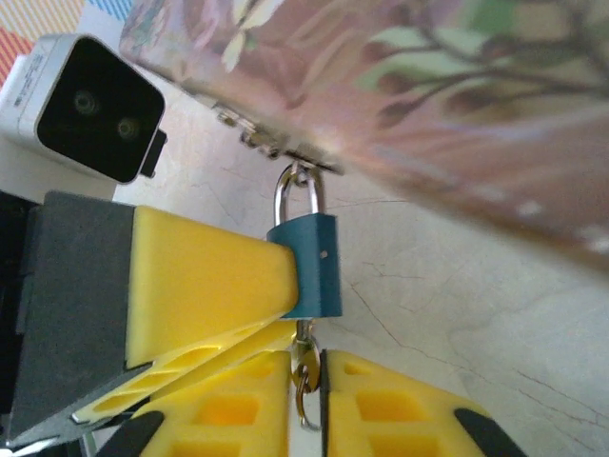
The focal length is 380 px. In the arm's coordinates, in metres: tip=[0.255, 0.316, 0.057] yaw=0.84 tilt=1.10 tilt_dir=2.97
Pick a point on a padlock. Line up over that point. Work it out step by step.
Padlock: pixel (309, 235)
Where the gripper would land: (306, 370)
Error right in the image ≈ 0.012 m
Error up in the image ≈ 0.030 m
Image right, in the arm's axes = (cos(yaw), sin(yaw)) = (cos(0.84), sin(0.84)) = (0.667, 0.745)
Image up, in the arm's axes = (-sin(yaw), cos(yaw)) = (-0.745, 0.667)
Move = error right · image right + error up · image up = 0.012 · (0.667, 0.745) + 0.030 · (-0.745, 0.667) = (-0.014, 0.029) m
Goal = tip + move = (0.255, 0.316) + (-0.014, 0.029) = (0.241, 0.345) m
Length of the move = √((-0.014)² + 0.029²) = 0.032 m
Lined up before the move (within 0.02 m)? 0.032 ≥ 0.02, so no
